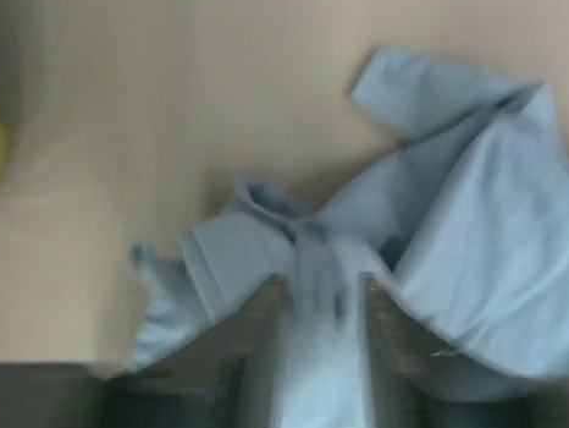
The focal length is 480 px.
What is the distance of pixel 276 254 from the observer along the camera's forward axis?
23.1 centimetres

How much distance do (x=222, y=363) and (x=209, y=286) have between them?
149mm

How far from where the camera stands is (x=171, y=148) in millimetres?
279

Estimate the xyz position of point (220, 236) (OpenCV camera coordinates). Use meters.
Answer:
(-0.030, 0.011, 0.232)

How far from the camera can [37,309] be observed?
280 mm

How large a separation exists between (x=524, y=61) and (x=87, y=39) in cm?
26.4

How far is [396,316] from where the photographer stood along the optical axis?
10.9cm

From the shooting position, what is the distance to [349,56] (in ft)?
0.933

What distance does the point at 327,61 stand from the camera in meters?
0.283

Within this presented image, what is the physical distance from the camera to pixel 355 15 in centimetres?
28.2

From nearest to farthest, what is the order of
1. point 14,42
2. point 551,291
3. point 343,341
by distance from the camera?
point 343,341
point 14,42
point 551,291

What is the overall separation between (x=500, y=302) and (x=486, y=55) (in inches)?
6.11

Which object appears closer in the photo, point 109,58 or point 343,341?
point 343,341

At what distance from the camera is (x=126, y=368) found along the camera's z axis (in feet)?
0.949

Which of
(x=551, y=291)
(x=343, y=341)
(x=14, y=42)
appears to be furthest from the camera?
(x=551, y=291)

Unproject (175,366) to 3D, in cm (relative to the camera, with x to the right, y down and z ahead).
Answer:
(-1.8, 2.5, 8.1)

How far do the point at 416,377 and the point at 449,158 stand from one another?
0.747 feet

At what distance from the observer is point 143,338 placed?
0.285 meters

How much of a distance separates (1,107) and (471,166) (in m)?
0.262

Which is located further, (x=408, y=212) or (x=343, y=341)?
(x=408, y=212)

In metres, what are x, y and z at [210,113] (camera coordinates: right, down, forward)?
(-0.042, -0.058, 0.279)

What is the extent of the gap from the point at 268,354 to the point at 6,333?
0.781 feet
